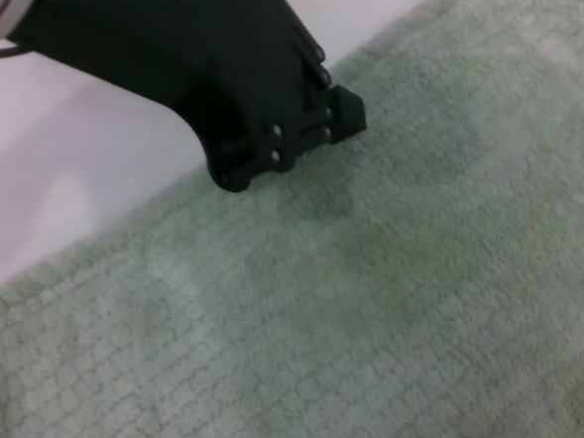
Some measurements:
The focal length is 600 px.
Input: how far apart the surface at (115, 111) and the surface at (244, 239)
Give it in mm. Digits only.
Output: 96
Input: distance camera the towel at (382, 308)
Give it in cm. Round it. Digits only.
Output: 23
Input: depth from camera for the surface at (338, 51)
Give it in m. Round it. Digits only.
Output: 0.29
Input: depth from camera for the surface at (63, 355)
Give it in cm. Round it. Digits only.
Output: 24
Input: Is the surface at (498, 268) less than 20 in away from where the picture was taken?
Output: yes
